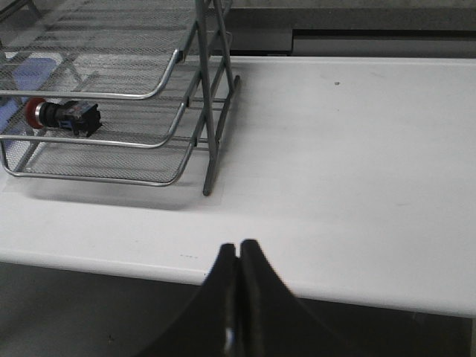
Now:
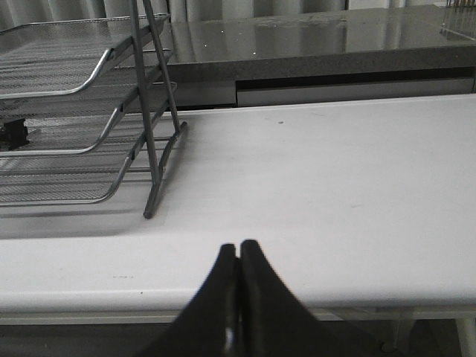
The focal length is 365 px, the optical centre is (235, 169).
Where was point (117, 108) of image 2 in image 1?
[182, 104]
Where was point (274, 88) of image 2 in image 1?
[334, 39]
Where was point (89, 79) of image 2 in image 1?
[158, 87]
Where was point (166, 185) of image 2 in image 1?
[222, 157]
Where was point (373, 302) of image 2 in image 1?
[403, 308]
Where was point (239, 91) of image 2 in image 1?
[295, 38]
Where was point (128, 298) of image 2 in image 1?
[193, 277]
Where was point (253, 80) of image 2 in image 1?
[312, 28]
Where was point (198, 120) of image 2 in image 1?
[251, 72]
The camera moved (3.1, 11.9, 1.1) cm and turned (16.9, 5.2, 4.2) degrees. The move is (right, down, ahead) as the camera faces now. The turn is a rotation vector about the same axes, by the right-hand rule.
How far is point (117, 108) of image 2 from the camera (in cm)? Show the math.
Same point in image 1: (182, 104)
Lens distortion: small
Without the rotation = (182, 104) rotated by (-16.9, -5.2, -4.2) degrees = (147, 218)
Parallax in y = 218 - 108 = 110 px
Pixels from centre = 218 - 169 = 49 px
Depth = (focal length * move down - pixels from centre * move ahead) / parallax = (365 * 11.9 - 49 * 1.1) / 110 = (4343.5 - 53.9) / 110 = 4289.6 / 110 = 39.0 cm
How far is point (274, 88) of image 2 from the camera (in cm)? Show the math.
Same point in image 1: (334, 39)
Lens distortion: small
Without the rotation = (334, 39) rotated by (-16.9, -5.2, -4.2) degrees = (289, 148)
Parallax in y = 148 - 88 = 60 px
Pixels from centre = 148 - 169 = -21 px
Depth = (focal length * move down - pixels from centre * move ahead) / parallax = (365 * 11.9 - (-21) * 1.1) / 60 = (4343.5 - (-23.1)) / 60 = 4366.6 / 60 = 72.8 cm
